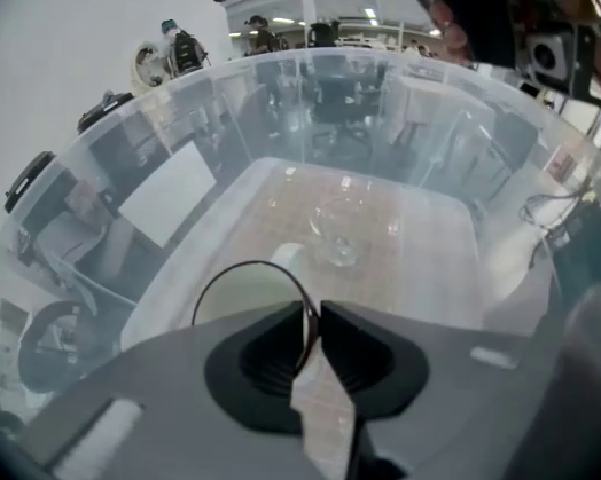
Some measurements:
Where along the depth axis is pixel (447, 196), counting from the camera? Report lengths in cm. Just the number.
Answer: 35.2
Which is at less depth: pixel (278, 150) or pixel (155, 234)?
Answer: pixel (155, 234)
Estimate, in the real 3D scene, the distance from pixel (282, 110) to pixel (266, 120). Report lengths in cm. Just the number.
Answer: 5.3
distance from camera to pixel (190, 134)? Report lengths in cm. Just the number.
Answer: 21.6
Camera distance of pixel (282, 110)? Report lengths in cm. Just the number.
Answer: 33.0
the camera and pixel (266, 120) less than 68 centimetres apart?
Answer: Yes
